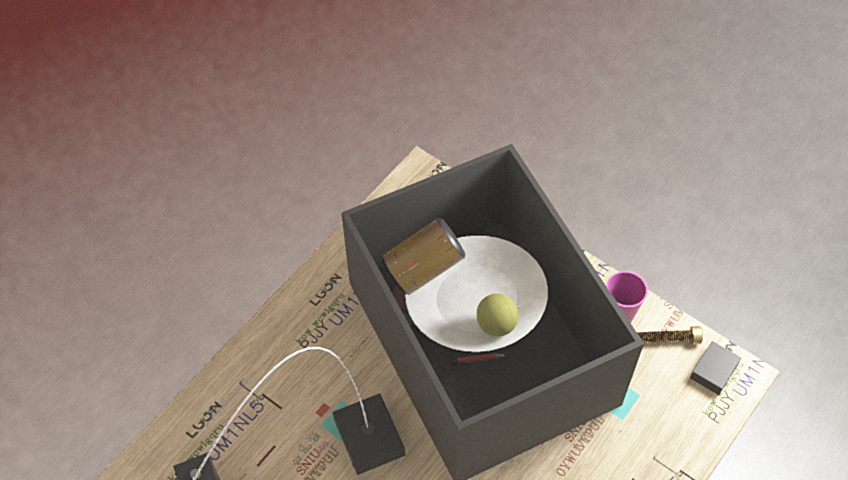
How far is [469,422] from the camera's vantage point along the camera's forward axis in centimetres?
157.4

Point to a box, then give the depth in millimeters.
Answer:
[715, 367], 1832 millimeters

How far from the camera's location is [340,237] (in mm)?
1994

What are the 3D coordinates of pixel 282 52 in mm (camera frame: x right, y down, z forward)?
(-377, -500, 3031)

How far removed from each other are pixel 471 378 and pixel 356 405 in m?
0.20

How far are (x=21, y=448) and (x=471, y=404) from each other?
1.14 metres

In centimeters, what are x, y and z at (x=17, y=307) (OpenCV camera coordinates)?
(-93.8, 15.6, 262.4)

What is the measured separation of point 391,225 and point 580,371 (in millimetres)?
413

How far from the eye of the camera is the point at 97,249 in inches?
106.55

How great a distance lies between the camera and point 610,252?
106.23 inches

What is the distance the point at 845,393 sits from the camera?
2504 mm

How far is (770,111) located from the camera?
9.583 ft

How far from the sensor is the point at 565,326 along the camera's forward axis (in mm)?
1897

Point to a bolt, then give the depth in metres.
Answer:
(674, 335), 1.864 metres

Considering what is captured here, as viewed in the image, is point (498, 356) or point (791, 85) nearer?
point (498, 356)

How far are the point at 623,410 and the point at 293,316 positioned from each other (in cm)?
56.5

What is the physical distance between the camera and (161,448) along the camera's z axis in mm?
1788

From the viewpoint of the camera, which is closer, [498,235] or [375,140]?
[498,235]

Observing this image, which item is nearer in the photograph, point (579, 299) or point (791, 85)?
point (579, 299)
